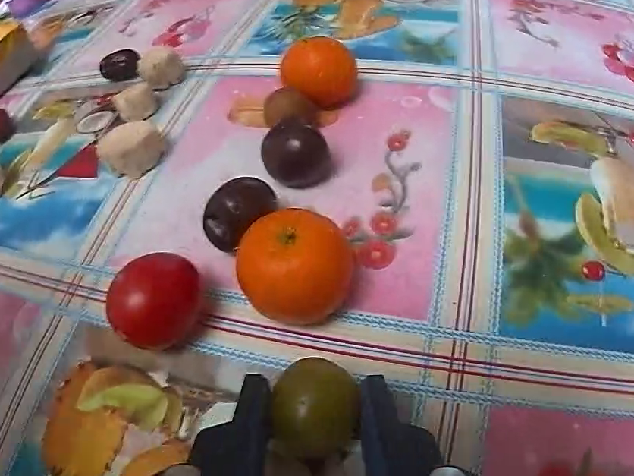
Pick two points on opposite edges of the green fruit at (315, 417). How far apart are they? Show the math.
Real size ≈ 2.7 cm
Edges: (315, 357), (315, 458)
Size in the image = 458 - 357 = 101 px
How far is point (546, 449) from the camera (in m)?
0.111
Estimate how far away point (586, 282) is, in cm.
13.9
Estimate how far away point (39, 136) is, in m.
0.240
